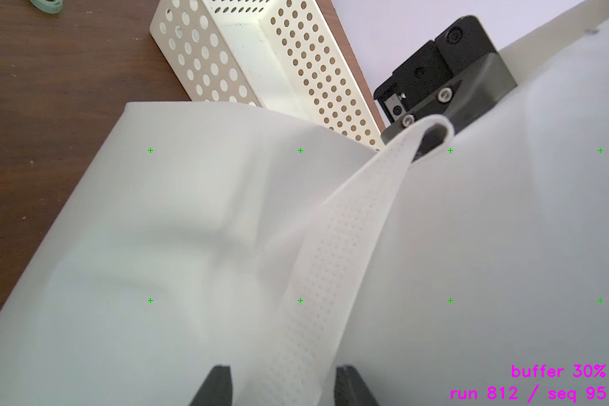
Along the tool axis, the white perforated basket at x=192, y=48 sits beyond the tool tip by 23.5 centimetres.
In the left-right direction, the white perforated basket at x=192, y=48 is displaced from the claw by 8.3 centimetres left.
